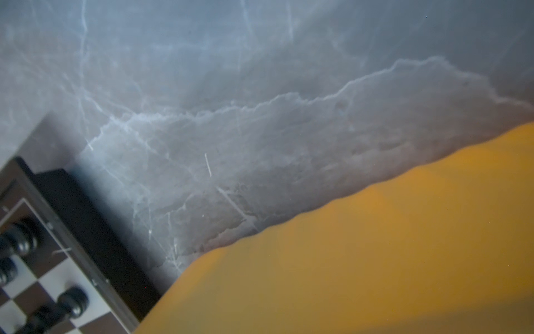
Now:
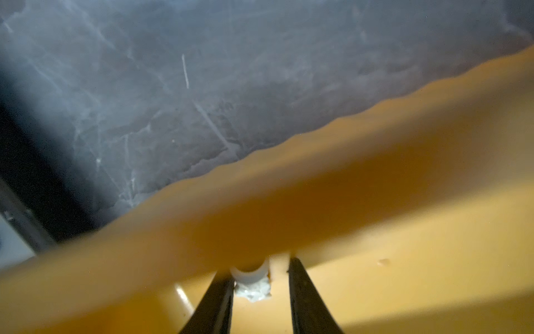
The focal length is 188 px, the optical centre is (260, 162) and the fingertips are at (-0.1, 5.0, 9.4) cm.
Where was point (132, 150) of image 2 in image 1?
[173, 223]
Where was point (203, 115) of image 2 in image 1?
[224, 195]
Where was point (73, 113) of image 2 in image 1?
[132, 199]
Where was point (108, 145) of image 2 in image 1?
[156, 220]
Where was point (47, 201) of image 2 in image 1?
[117, 268]
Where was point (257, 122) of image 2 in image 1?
[268, 198]
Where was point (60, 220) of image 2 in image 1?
[126, 282]
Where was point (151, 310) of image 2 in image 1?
out of view
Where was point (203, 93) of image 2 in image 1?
[223, 179]
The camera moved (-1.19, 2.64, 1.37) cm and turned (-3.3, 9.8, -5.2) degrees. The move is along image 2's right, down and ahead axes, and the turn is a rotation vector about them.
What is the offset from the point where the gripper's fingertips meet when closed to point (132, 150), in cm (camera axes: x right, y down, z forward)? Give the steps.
Same point in image 1: (173, 223)
Lens distortion: small, but non-square pixels can throw off triangulation
Depth by eye ~ 8.4 cm
Right of the camera = (x - centre x) * depth / focal length = (132 - 260) * 8.4 / 188 = -5.7 cm
Down from the camera = (y - centre y) * depth / focal length = (150 - 162) * 8.4 / 188 = -0.5 cm
From the fingertips = (right, down, depth) - fingertips = (-5.7, -0.5, 8.4) - (-0.1, 5.0, 9.4) = (-5.6, -5.5, -1.0) cm
Between the fingers? no
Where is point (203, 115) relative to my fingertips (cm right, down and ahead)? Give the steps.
Same point in image 1: (224, 195)
Lens distortion: small
Without the rotation = (224, 195) rotated by (3.3, -9.8, 5.2) degrees = (187, 180)
Parallax in y = 180 - 115 = 65 px
Pixels from centre = 180 - 162 = 18 px
Depth = (focal length * move down - pixels from centre * move ahead) / parallax = (188 * 2.64 - 18 * 1.37) / 65 = (496.32 - 24.66) / 65 = 471.66 / 65 = 7.3 cm
Right of the camera = (x - centre x) * depth / focal length = (203 - 260) * 7.3 / 188 = -2.2 cm
Down from the camera = (y - centre y) * depth / focal length = (115 - 162) * 7.3 / 188 = -1.8 cm
From the fingertips = (right, down, depth) - fingertips = (-2.2, -1.8, 7.3) - (-0.1, 5.0, 9.4) = (-2.1, -6.8, -2.1) cm
Between the fingers? no
